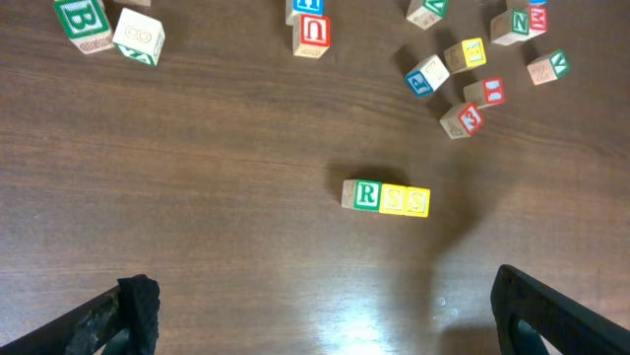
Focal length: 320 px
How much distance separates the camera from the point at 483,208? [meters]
Approximately 0.41 meters.
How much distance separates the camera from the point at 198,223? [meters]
Approximately 0.30 meters.
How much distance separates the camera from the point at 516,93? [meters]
Approximately 0.43 meters.
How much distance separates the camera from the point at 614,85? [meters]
Approximately 0.50 meters.
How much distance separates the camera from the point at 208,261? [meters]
Approximately 0.31 meters.
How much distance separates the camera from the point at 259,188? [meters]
Approximately 0.32 meters.
